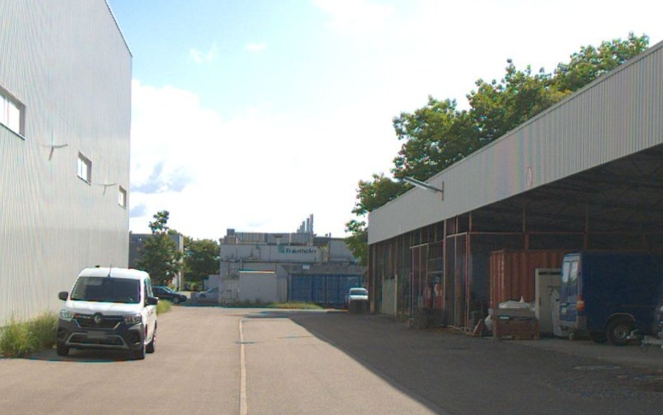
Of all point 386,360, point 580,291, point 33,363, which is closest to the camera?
point 33,363

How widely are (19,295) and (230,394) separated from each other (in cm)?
1942

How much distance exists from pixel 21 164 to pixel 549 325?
54.1 ft

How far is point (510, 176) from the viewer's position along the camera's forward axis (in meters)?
33.6

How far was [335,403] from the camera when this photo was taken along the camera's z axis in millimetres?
15911

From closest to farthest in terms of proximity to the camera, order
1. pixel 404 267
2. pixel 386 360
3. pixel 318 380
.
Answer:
pixel 318 380 < pixel 386 360 < pixel 404 267

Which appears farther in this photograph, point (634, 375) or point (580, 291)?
point (580, 291)

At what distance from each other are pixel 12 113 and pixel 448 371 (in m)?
18.7

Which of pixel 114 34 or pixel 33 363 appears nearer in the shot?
pixel 33 363

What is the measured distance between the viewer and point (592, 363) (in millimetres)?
23137

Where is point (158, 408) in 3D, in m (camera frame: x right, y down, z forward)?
(-2.24, 2.47, 15.09)

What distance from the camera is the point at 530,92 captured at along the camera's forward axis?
7439 cm

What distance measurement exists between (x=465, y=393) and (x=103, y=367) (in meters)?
7.64

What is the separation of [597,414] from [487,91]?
68338mm

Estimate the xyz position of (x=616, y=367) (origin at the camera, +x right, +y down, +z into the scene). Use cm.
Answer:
(521, 280, 2189)

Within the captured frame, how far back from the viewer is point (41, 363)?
21672mm

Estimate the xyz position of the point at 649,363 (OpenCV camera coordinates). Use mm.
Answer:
(6009, 2827, 22638)

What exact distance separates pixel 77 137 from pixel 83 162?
10.8ft

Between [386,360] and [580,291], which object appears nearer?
[386,360]

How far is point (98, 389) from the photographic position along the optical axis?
1717 cm

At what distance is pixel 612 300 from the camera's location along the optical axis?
30488 mm

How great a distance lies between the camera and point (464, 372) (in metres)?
21.3

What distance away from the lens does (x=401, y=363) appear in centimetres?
2374
